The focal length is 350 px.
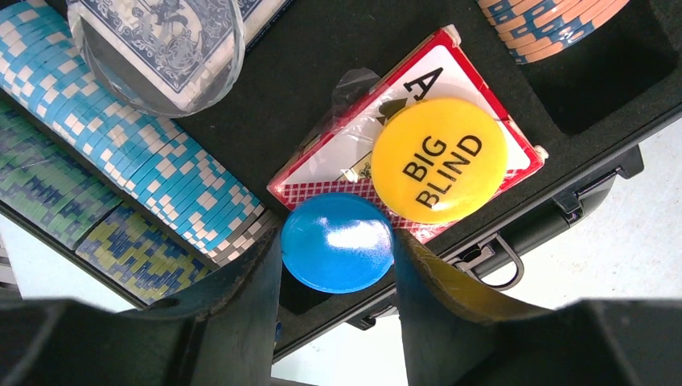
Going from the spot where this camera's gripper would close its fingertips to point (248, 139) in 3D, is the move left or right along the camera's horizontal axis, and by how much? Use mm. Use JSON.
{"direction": "left", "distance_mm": 38}

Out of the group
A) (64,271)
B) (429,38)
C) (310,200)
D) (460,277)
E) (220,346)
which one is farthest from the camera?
(64,271)

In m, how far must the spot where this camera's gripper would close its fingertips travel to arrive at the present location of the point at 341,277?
0.018

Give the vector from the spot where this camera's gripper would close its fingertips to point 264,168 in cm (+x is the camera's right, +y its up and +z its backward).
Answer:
(-3.2, 2.9, -0.1)

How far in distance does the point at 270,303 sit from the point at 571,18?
12.6 centimetres

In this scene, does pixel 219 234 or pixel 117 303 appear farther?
pixel 117 303

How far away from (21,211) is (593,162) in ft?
0.805

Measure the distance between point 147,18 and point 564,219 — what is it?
210 mm

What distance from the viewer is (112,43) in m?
0.120

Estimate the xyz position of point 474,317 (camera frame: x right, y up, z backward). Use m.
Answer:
(0.022, -0.020, -0.057)

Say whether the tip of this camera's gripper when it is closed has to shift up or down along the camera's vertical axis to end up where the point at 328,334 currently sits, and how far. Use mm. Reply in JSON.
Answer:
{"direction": "down", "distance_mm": 91}

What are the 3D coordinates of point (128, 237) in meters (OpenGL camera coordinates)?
(-0.101, -0.021, -0.162)

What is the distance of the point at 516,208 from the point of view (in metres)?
0.149

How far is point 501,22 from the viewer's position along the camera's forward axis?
113 millimetres

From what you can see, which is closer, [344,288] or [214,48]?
[214,48]

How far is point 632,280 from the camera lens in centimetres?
22.4

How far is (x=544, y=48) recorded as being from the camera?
110 mm

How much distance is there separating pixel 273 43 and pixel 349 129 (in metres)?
0.042

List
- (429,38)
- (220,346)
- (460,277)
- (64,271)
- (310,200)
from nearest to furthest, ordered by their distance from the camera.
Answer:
(220,346) < (460,277) < (429,38) < (310,200) < (64,271)

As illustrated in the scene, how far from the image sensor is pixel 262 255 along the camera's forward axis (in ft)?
0.359

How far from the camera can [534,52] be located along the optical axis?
113 millimetres

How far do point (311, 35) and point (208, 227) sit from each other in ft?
0.288

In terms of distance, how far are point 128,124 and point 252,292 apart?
3.61 inches

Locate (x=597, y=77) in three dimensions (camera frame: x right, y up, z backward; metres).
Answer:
(0.099, 0.046, -0.134)

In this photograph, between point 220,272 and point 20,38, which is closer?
point 220,272

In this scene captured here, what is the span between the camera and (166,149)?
0.455 ft

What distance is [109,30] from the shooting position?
119 millimetres
